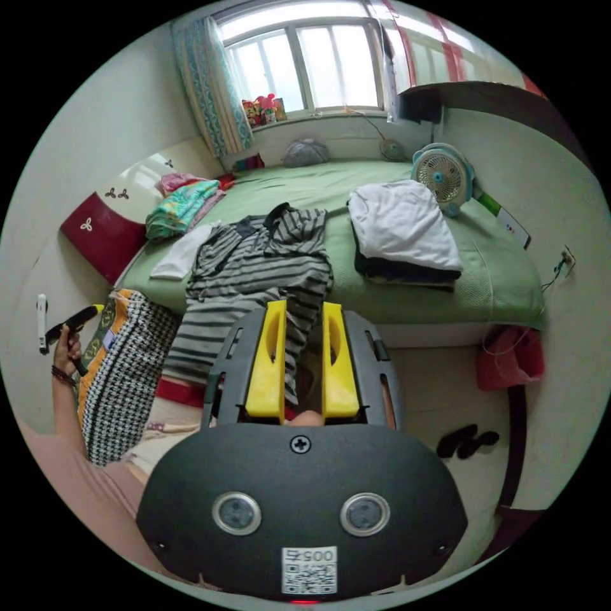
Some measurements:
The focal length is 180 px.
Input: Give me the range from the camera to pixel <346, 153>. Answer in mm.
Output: ~1213 mm
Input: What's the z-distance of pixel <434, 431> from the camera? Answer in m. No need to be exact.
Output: ~0.54 m
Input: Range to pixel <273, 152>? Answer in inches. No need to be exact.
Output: ~50 in
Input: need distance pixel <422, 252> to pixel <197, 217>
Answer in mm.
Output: ~1183 mm
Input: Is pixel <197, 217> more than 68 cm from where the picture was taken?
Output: yep
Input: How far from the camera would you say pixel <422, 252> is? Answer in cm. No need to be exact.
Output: ~34 cm
